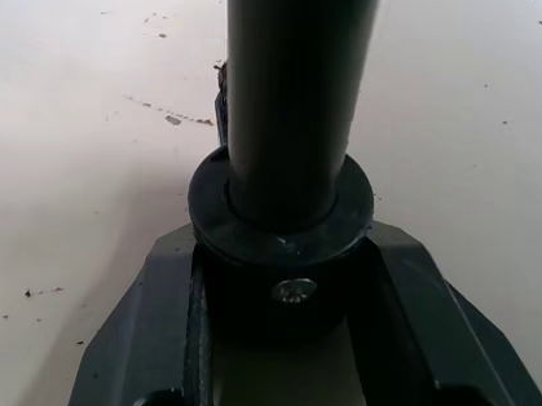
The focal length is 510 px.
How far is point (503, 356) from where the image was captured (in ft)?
0.217

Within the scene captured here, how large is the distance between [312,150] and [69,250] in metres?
0.066

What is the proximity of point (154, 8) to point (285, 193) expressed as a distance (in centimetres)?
12.6

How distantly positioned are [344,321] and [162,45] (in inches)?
4.02

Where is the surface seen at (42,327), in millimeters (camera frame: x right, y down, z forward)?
(-44, 24, 95)

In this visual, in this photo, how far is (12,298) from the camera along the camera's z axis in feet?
0.324

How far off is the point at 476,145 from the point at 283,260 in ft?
0.299

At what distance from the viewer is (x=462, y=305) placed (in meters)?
0.070

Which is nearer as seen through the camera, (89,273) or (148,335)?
(148,335)

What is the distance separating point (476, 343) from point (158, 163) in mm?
83

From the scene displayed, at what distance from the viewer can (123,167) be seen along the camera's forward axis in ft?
0.399

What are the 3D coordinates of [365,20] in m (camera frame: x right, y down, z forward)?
(0.011, -0.021, 0.058)

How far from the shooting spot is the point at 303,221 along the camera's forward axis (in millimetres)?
74

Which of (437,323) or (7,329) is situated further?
(7,329)

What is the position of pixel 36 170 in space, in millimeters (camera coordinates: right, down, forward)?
(-57, -8, 120)

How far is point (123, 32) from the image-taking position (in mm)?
158

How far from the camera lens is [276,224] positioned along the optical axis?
73 millimetres

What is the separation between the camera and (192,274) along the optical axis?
0.072 meters

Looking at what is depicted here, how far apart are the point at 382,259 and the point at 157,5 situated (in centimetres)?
13.4

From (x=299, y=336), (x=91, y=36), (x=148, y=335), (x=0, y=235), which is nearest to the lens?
(x=148, y=335)

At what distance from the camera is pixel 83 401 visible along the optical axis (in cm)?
5.8

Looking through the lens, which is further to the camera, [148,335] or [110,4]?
[110,4]

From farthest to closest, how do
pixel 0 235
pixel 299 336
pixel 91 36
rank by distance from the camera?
1. pixel 91 36
2. pixel 0 235
3. pixel 299 336
